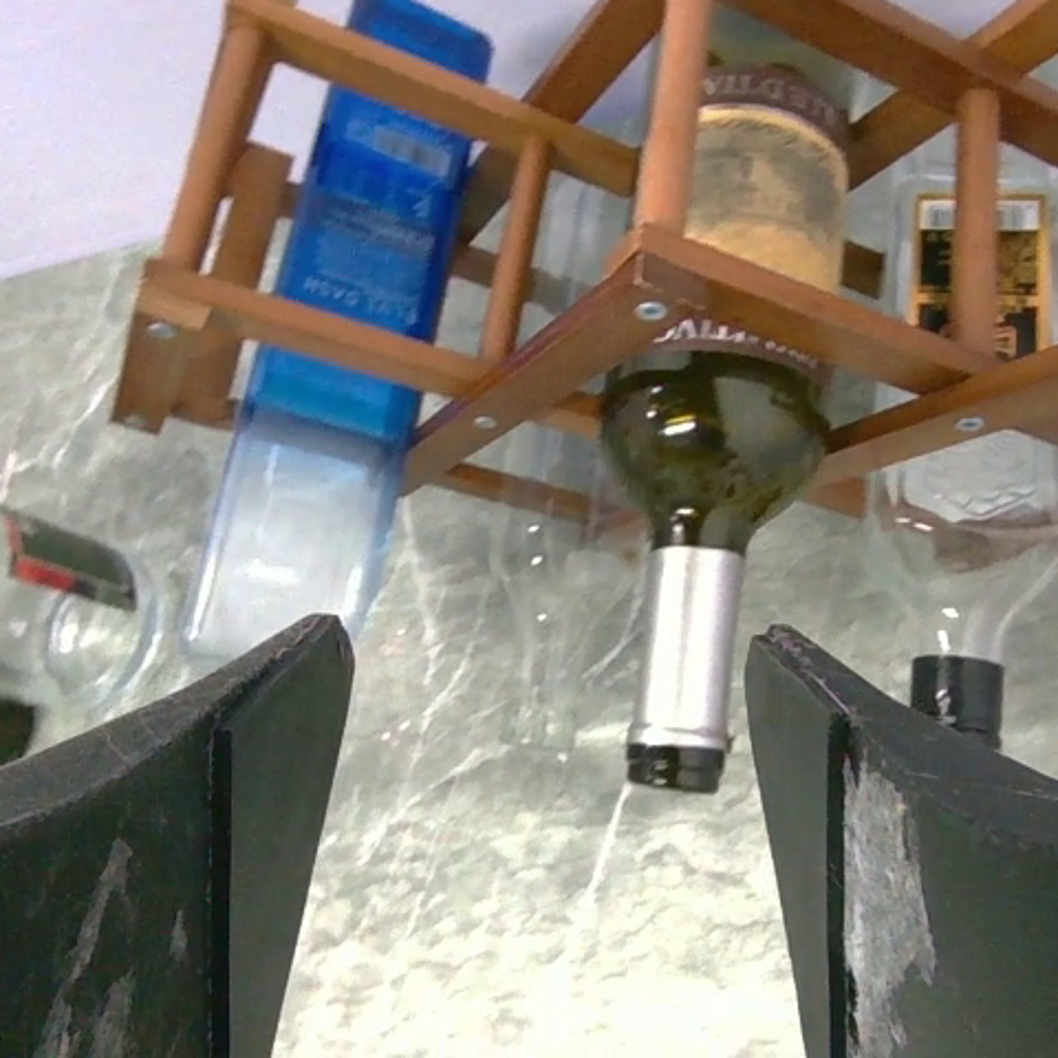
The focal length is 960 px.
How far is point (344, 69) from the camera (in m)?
0.329
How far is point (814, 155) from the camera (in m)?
0.297
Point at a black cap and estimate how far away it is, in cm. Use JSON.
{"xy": [682, 770], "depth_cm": 26.6}
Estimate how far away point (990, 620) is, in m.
0.313
